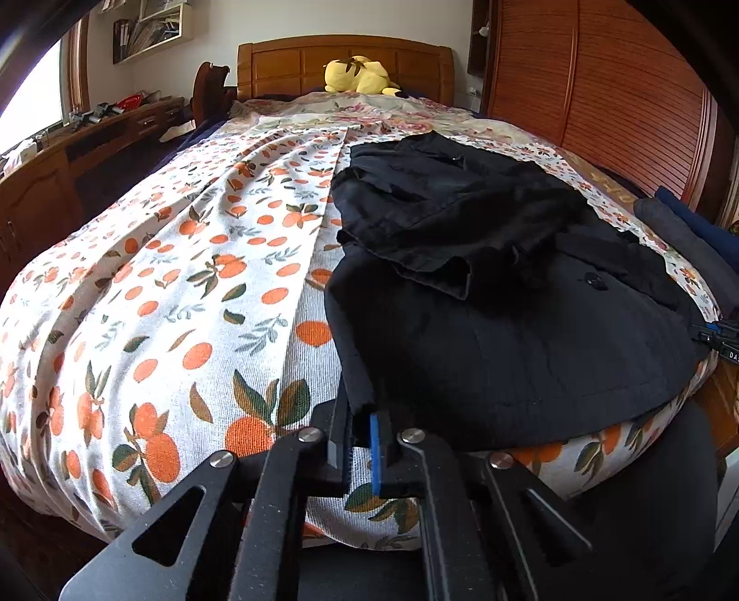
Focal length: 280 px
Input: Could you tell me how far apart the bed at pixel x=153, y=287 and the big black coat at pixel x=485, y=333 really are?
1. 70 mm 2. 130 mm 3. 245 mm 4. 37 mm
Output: 3.
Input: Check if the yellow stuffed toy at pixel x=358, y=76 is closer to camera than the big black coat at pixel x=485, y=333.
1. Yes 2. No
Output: 2.
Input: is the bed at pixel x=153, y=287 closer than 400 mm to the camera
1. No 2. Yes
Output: 2.
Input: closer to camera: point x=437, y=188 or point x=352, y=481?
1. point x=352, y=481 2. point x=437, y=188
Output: 1.
